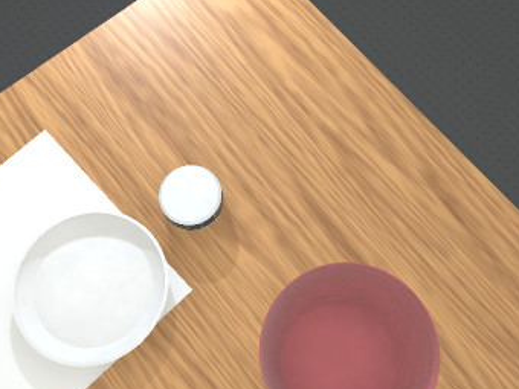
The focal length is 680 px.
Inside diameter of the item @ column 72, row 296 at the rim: 197 mm
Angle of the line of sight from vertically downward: 18°
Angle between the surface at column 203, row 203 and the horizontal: 1°
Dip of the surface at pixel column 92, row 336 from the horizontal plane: 0°
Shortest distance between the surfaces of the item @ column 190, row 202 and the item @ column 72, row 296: 30 mm
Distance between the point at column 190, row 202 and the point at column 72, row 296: 199 mm
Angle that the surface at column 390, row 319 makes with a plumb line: 15°
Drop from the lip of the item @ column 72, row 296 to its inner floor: 15 mm
